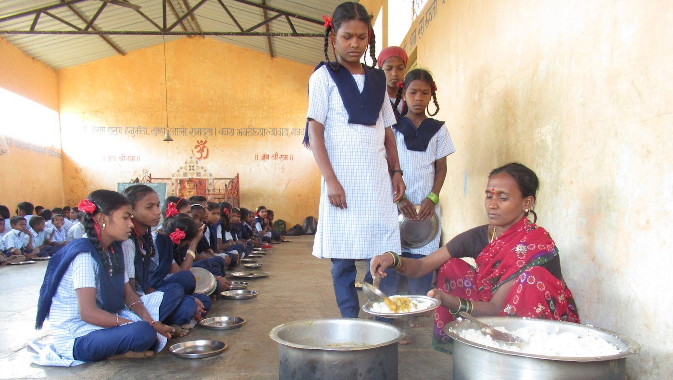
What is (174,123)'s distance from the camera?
14.5 metres

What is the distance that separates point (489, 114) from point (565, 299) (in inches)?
70.6

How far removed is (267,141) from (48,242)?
7559 millimetres

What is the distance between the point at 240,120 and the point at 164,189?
12.9ft

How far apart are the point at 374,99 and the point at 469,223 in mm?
1787

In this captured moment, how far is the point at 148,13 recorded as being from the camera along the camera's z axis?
12.7 metres

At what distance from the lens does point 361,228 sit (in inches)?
90.0

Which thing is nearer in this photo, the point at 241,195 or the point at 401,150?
the point at 401,150

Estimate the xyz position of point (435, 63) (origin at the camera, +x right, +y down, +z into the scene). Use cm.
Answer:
(106, -135, 487)

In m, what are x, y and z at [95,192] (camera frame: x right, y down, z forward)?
(-1.30, 0.01, 2.47)

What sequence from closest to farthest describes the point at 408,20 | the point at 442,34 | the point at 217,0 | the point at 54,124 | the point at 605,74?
the point at 605,74 < the point at 442,34 < the point at 408,20 < the point at 217,0 < the point at 54,124

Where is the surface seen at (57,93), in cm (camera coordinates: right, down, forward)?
(-877, -304, 1434)

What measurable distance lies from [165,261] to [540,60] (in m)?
2.83

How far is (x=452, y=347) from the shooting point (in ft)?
7.18

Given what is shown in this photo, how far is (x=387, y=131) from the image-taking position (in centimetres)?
257

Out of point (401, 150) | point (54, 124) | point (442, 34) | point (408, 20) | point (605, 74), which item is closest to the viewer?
point (605, 74)

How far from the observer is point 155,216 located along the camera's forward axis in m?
3.00

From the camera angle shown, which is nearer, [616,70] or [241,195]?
[616,70]

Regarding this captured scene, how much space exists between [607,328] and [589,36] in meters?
1.24

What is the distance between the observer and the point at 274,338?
1.58 metres

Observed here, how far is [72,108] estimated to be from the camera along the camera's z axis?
14414 mm

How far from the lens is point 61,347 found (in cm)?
228

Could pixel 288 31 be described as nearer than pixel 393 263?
No
